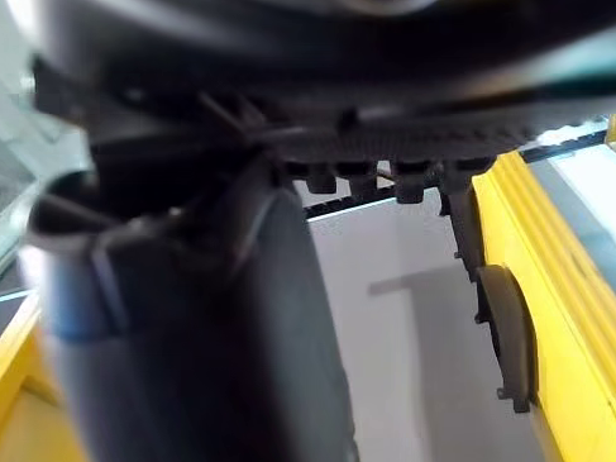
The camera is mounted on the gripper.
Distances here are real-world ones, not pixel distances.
Measured point to point, the spot at pixel x=351, y=91 and the spot at pixel x=585, y=375 are 31.0 centimeters apart.
The actual distance between the spot at pixel x=267, y=370 and the spot at pixel x=34, y=55 is close to 5.4 centimeters.
As far as I can tell, the spot at pixel x=585, y=375 is 25.9 centimeters from the camera.
